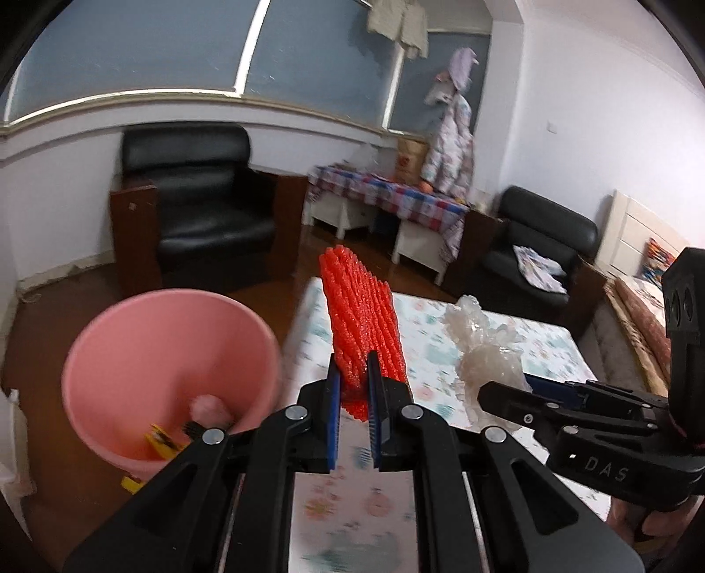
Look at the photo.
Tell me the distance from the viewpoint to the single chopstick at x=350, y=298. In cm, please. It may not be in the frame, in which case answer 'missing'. missing
Where in the image do you see the plaid cloth, and how far from the camera (in cm)? It may not be in the frame, in which case answer 'missing'. x=388, y=199, 172 cm
How much distance separates the camera from the pink bin at x=132, y=353 in cm? It may not be in the frame, in which case answer 'missing'. 24 cm
Is a black armchair visible? yes
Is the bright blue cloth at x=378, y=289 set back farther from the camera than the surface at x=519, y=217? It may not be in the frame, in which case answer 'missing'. missing
